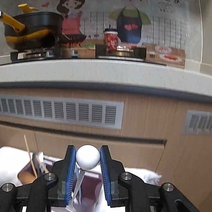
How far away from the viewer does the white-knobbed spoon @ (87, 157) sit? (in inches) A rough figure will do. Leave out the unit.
4
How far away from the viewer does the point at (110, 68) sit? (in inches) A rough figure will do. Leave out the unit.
13
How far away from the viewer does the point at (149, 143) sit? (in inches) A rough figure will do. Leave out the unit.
16
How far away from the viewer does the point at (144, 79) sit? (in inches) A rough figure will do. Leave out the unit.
13
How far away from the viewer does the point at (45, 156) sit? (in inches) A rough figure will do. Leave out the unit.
18
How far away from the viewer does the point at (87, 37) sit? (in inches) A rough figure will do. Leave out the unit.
33
